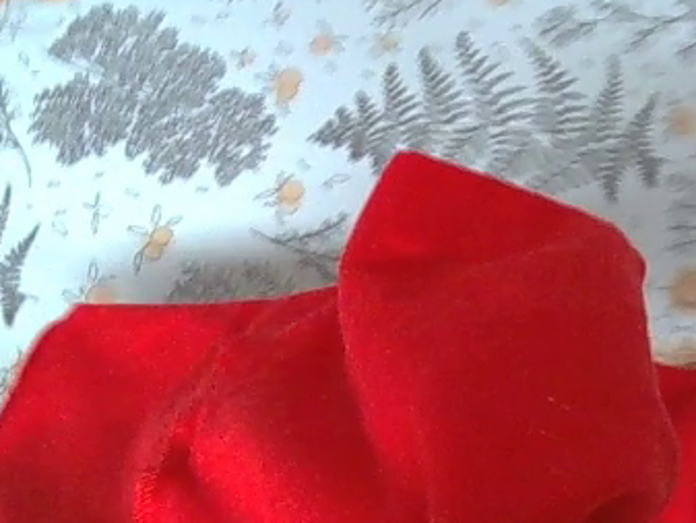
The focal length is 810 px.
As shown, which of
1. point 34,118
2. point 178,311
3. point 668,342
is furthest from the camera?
point 34,118

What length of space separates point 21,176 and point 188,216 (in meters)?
0.086

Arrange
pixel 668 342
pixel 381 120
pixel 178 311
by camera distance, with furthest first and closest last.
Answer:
pixel 381 120 > pixel 178 311 > pixel 668 342

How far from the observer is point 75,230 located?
382 mm

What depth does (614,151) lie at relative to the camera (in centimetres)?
35.5

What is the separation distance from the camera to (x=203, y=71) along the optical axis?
40.6cm

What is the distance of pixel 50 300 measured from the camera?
0.370 meters

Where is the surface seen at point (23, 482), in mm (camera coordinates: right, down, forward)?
(-123, 84, 315)

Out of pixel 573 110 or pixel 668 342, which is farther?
pixel 573 110

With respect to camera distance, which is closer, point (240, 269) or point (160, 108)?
point (240, 269)

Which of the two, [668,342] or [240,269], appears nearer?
[668,342]

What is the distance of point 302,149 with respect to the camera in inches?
14.96

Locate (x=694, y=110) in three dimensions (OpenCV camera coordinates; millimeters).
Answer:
(158, -69, 357)

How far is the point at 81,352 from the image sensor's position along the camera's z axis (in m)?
0.351

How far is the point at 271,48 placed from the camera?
1.327ft

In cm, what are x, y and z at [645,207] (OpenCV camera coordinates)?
(12.9, -2.4, 34.2)

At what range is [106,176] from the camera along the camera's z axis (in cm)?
39.1

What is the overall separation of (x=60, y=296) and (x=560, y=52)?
0.831 feet

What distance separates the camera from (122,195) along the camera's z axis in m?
0.385

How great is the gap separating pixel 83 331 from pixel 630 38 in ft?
0.924

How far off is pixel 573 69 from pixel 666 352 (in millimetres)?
141

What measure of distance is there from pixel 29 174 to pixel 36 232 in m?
0.031

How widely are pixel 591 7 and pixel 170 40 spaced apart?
0.676ft
